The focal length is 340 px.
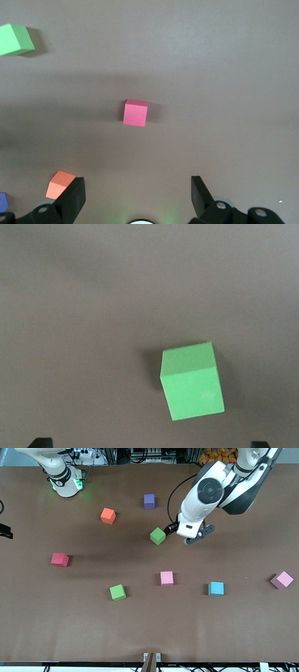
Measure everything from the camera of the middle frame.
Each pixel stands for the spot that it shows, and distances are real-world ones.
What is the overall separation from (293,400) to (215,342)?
0.133 meters

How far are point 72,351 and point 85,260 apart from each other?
116 mm

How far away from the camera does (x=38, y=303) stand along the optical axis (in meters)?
0.398

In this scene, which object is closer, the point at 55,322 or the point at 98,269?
the point at 98,269

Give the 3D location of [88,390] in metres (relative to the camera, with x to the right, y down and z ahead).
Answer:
(-0.078, 0.071, 0.441)

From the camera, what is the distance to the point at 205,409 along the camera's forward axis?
1.189 feet

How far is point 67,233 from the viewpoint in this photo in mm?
362

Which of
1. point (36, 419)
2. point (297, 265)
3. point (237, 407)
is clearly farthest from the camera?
point (36, 419)

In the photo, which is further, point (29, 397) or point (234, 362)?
point (29, 397)

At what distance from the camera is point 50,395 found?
1.472ft

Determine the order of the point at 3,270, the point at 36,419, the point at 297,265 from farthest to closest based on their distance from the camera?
the point at 36,419, the point at 3,270, the point at 297,265

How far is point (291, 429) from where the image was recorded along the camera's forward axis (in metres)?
0.439

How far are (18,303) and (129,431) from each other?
0.219 metres

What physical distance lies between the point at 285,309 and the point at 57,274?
0.262 metres

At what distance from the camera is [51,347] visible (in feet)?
1.377

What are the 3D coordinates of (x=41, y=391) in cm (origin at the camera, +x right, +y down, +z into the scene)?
(-14.0, 7.2, 44.7)

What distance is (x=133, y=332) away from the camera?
402 mm

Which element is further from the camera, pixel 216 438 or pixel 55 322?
pixel 216 438

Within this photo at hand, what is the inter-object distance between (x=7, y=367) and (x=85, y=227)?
0.679 ft

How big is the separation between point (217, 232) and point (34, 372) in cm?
28.2

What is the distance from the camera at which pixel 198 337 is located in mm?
398

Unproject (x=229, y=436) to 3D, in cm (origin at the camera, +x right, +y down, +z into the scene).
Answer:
(11.0, 13.7, 45.2)

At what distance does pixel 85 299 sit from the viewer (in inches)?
15.36
